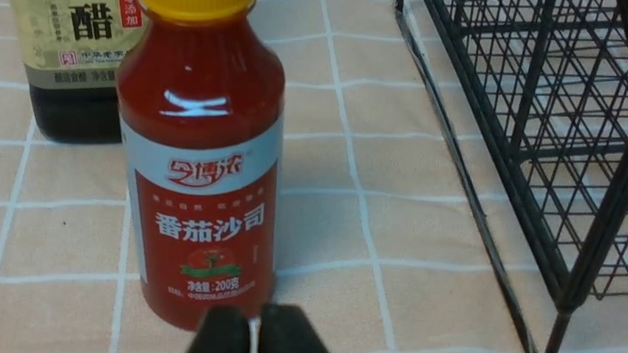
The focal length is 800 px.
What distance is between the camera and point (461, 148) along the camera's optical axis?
36.4cm

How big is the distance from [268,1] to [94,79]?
15.3 cm

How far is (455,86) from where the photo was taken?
0.40 metres

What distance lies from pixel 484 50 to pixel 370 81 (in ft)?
0.19

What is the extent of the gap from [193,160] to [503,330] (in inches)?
5.35

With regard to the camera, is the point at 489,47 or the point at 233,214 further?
the point at 489,47

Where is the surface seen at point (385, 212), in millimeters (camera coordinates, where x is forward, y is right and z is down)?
(330, 29, 15)

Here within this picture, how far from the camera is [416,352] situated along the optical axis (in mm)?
280

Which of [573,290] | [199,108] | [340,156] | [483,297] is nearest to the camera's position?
[199,108]

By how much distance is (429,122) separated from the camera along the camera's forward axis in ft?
1.24

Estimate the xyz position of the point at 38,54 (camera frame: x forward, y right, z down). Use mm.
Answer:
(310, -109, -48)

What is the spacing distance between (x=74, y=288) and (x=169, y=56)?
4.74 inches

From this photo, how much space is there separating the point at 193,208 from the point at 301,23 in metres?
0.23

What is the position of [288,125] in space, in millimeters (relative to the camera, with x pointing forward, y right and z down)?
(368, -12, -24)

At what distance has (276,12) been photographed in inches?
17.35

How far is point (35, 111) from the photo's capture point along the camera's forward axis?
0.34 metres

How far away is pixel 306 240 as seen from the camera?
315 millimetres

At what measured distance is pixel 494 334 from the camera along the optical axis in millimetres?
289

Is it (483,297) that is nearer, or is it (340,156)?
(483,297)

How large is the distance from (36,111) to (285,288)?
133 millimetres

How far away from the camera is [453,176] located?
35.0 cm

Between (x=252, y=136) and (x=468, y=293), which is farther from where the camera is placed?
(x=468, y=293)

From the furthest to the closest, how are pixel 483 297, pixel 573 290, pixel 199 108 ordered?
pixel 483 297 → pixel 573 290 → pixel 199 108
